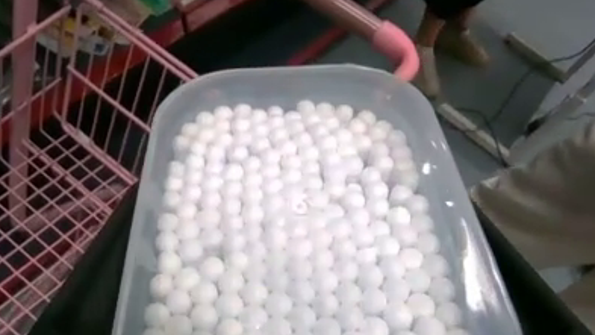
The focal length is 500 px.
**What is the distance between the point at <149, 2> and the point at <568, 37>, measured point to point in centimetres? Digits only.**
218.7

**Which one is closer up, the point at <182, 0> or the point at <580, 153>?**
point at <580, 153>

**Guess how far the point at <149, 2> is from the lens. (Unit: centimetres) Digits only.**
100.5

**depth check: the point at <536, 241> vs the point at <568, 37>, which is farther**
point at <568, 37>

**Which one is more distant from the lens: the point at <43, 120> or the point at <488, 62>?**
point at <488, 62>

